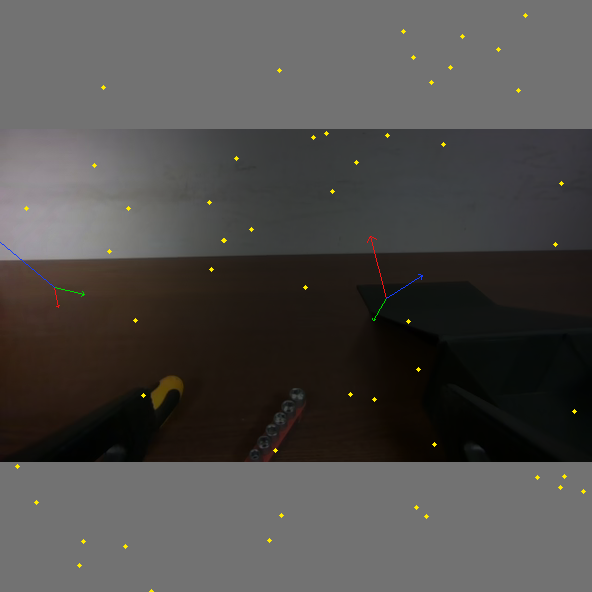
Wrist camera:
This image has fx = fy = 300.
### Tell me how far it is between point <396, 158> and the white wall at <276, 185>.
0.221 m

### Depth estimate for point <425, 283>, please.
0.519 m

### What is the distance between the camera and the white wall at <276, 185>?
0.548 m

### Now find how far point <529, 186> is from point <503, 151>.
0.099 m

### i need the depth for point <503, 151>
0.550 m

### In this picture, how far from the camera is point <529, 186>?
0.587 m

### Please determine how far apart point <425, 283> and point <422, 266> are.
0.075 m

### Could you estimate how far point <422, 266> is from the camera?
0.581 m

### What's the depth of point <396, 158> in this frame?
0.540 m

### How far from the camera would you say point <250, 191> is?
0.549 m

